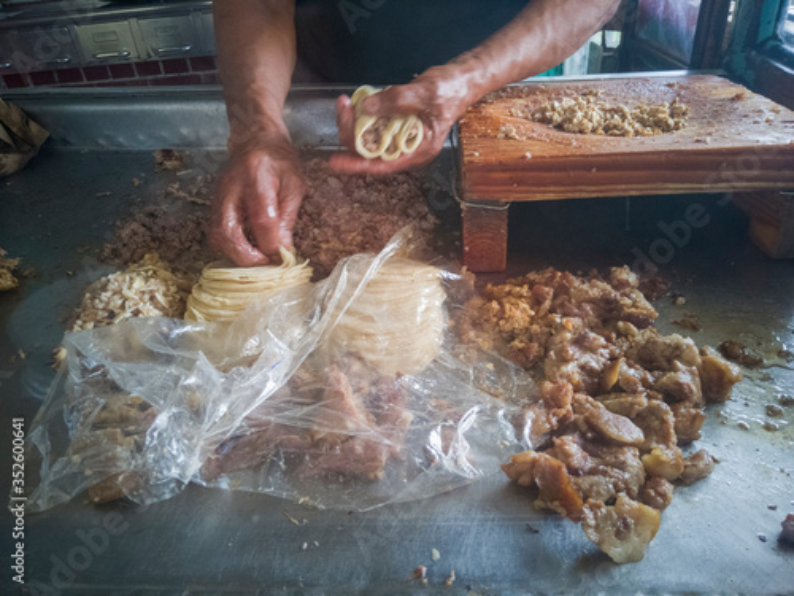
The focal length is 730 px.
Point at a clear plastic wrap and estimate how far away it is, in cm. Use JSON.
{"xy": [286, 399], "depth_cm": 64.4}
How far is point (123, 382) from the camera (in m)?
0.65
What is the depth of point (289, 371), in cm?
65.1
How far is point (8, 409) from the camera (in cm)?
68.5
